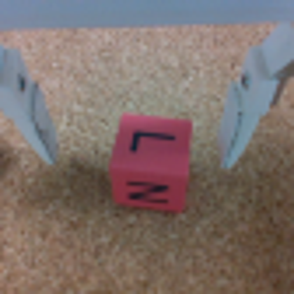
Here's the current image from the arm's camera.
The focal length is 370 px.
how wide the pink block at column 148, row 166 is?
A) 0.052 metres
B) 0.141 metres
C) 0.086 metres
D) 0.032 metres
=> D) 0.032 metres
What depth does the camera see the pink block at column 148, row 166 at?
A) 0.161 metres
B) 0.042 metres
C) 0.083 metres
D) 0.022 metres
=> A) 0.161 metres
